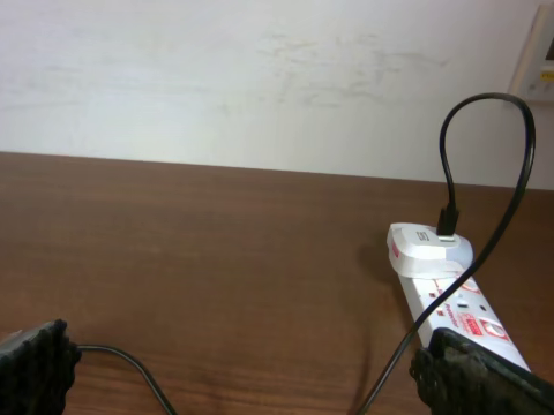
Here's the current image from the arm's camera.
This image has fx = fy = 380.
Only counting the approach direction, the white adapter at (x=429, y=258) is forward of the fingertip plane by 220 millimetres.
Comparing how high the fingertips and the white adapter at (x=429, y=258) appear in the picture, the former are lower.
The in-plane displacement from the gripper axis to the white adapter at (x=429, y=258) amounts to 162 millimetres right and 114 millimetres down.
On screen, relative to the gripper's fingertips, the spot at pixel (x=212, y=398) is lower.
